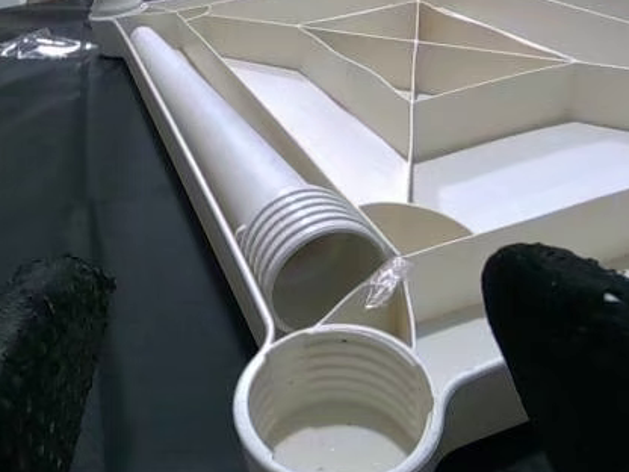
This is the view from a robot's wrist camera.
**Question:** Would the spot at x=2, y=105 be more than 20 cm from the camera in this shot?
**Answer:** Yes

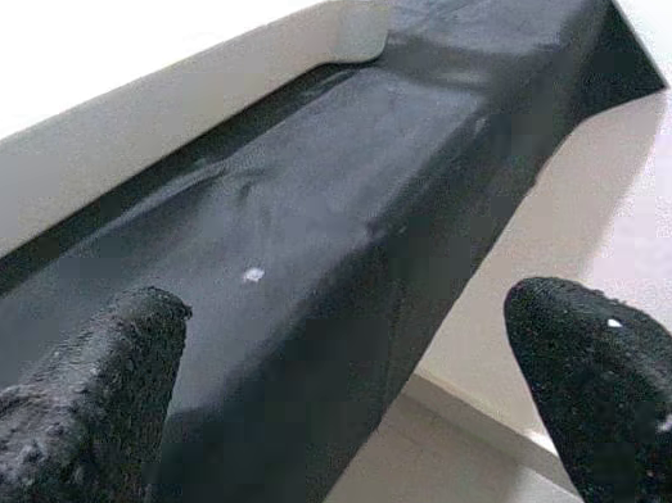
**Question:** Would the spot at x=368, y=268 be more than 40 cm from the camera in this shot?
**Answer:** No

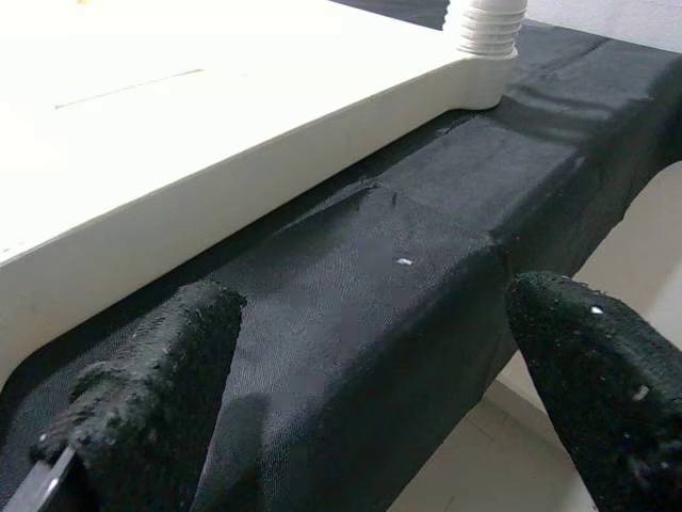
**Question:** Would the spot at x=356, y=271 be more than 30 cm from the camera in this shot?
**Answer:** No

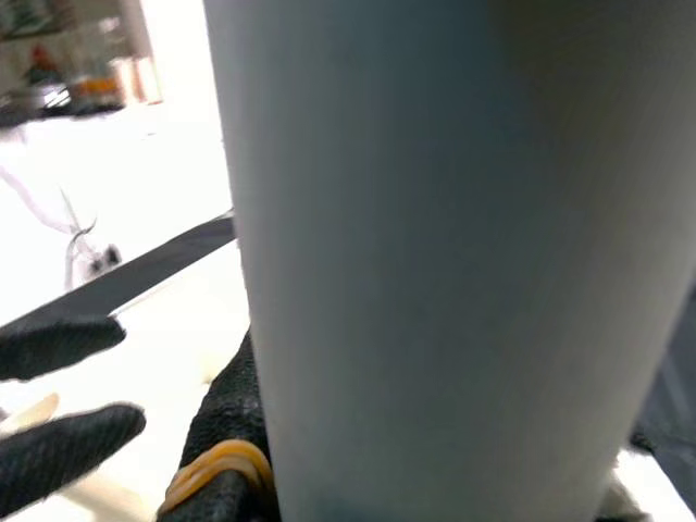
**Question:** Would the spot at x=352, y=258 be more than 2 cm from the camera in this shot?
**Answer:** Yes

